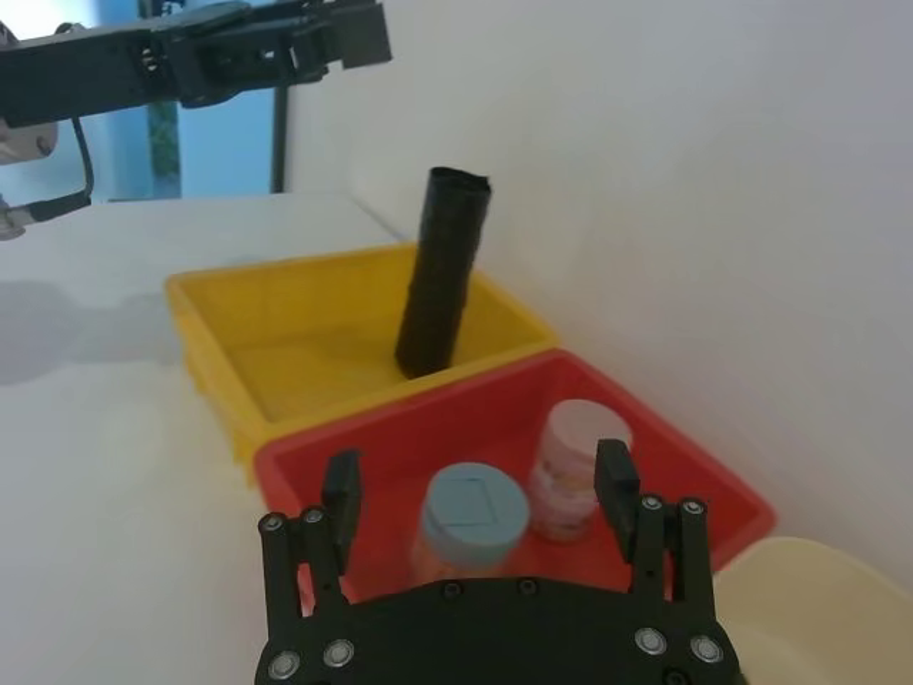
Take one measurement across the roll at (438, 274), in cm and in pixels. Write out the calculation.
True size ≈ 3.9 cm
Edge pixels: (414, 270), (468, 280)
Apparent size = √((468 − 414)² + (280 − 270)²) = 55 px
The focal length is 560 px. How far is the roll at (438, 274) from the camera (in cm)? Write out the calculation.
Distance = focal length × true size ÷ apparent size = 560 × 3.9 ÷ 55 = 39.7 cm
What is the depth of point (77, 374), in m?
0.393
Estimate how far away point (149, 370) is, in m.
0.409
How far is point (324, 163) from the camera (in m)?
0.795
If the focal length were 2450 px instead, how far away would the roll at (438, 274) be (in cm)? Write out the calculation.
Distance = focal length × true size ÷ apparent size = 2450 × 3.9 ÷ 55 = 173.7 cm
